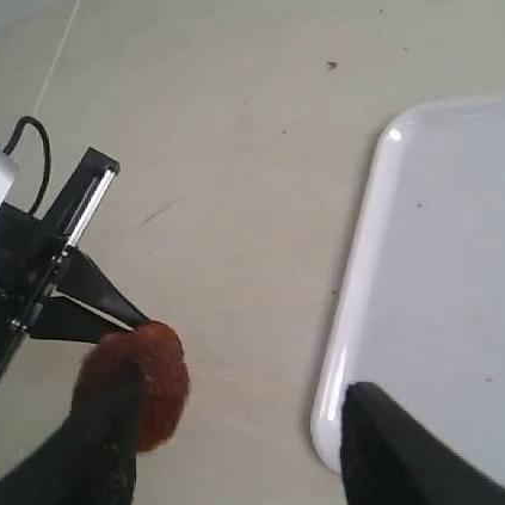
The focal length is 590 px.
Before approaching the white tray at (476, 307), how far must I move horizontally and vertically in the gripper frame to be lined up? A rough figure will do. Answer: Right: 15 cm / down: 8 cm.
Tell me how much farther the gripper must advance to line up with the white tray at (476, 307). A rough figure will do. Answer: 23 cm.
